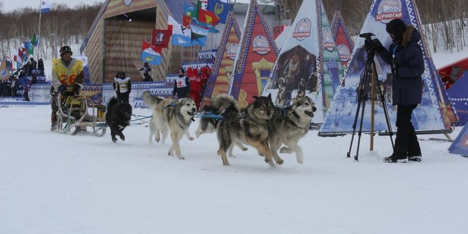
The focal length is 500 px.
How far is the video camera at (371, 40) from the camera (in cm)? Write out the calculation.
Edges: (365, 32), (373, 48)
Real size ≈ 21.4 cm
Size in pixels = √((373 - 365)² + (48 - 32)²) = 18 px
Depth = focal length × real size / size in pixels = 500 × 21.4 / 18 = 594.4 cm
